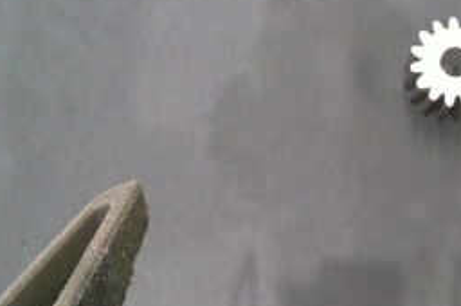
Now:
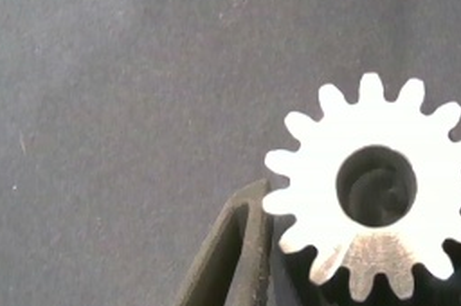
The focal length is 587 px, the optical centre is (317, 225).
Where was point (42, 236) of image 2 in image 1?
[327, 43]
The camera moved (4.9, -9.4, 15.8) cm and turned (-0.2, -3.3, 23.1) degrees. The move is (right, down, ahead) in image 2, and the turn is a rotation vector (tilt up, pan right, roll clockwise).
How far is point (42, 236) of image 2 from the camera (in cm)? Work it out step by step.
In image 1: (327, 43)
Lens distortion: small
Without the rotation = (327, 43) rotated by (0.2, 3.3, -23.1) degrees = (287, 45)
Shift in x = 287 - 42 = 245 px
Pixels from centre = 287 - 317 = -30 px
Depth = (focal length * move right - pixels from centre * move ahead) / shift = (587 * 4.9 - (-30) * 15.8) / 245 = (2876.3 - (-474)) / 245 = 3350.3 / 245 = 13.7 cm
